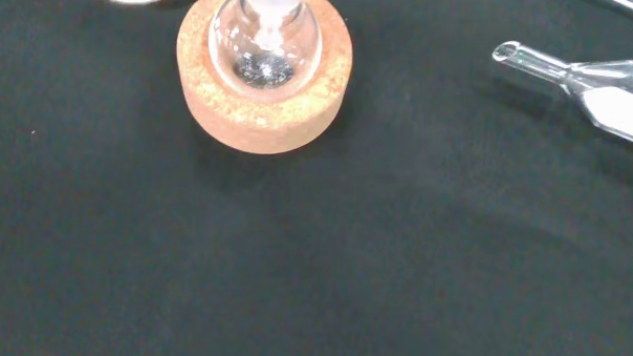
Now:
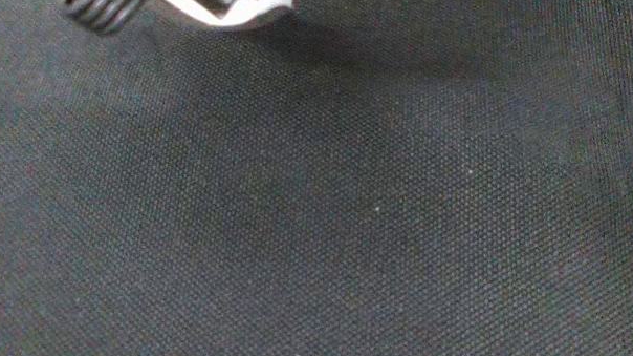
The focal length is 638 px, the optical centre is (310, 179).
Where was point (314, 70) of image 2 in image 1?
[588, 224]
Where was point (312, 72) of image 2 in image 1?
[587, 225]
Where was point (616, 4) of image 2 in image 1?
out of view
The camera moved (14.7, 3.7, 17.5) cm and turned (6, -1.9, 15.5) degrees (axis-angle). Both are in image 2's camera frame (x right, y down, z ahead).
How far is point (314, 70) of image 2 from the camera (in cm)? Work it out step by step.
In image 1: (588, 224)
Lens distortion: small
Corrected for the turn = (588, 224) rotated by (-6, 1.9, -15.5) degrees = (626, 211)
Parallax in x = 626 - 314 = 312 px
Pixels from centre = 626 - 310 = 316 px
Depth = (focal length × move right - pixels from centre × move ahead) / parallax = (638 × 14.7 - 316 × 17.5) / 312 = (9378.6 - 5530) / 312 = 3848.6 / 312 = 12.3 cm
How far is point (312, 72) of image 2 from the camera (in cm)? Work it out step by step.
In image 1: (587, 225)
Lens distortion: small
Corrected for the turn = (587, 225) rotated by (-6, 1.9, -15.5) degrees = (626, 212)
Parallax in x = 626 - 312 = 314 px
Pixels from centre = 626 - 310 = 316 px
Depth = (focal length × move right - pixels from centre × move ahead) / parallax = (638 × 14.7 - 316 × 17.5) / 314 = (9378.6 - 5530) / 314 = 3848.6 / 314 = 12.3 cm
